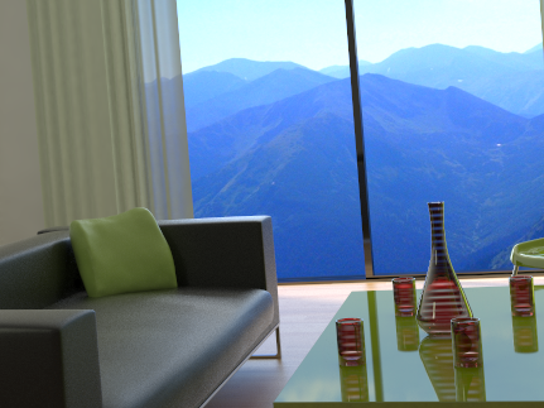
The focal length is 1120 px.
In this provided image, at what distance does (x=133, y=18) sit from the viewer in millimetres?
6994

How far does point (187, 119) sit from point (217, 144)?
1.51ft

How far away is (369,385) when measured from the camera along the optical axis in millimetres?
2887

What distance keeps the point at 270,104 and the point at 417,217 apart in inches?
83.0

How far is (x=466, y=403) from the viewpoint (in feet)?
8.82

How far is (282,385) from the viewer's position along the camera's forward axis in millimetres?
4417

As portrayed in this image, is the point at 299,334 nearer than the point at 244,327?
No

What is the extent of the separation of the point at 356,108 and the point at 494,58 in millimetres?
6238

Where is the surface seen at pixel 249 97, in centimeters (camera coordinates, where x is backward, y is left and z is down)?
(-1305, 27, -123)

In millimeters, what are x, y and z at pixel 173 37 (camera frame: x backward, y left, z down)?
(-6927, 611, -1039)

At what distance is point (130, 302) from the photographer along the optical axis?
13.9 ft

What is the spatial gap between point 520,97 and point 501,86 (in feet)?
0.78

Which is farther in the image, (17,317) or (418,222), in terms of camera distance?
(418,222)

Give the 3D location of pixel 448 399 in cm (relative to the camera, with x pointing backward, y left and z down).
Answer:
(-271, -41, 45)

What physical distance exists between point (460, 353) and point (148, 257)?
184cm

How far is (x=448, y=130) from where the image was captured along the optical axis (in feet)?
42.5

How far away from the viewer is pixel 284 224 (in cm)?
1318

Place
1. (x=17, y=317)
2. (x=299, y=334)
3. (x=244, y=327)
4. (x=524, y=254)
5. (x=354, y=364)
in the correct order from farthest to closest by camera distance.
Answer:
(x=299, y=334) → (x=524, y=254) → (x=244, y=327) → (x=354, y=364) → (x=17, y=317)

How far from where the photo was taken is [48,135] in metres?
7.12

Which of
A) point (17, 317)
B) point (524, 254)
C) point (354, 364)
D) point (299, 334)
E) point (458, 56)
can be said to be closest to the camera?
point (17, 317)

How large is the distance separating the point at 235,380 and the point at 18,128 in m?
3.38

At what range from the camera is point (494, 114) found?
12824 millimetres
